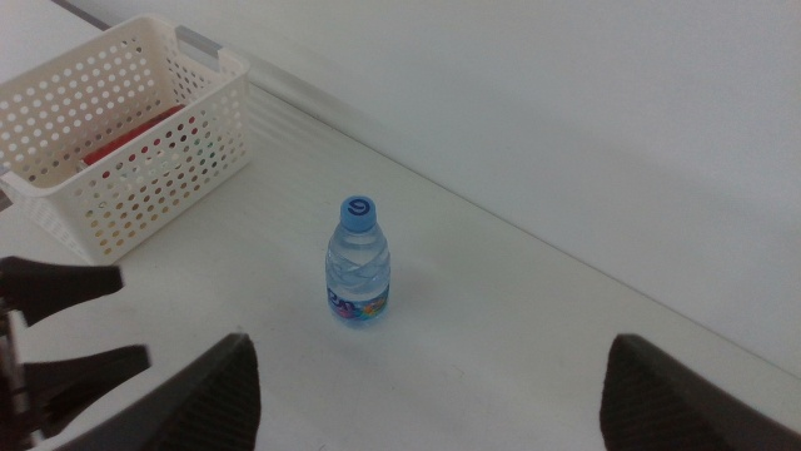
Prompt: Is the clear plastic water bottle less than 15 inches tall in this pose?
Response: yes

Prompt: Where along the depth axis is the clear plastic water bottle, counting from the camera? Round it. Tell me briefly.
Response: The camera is 20 inches from the clear plastic water bottle.

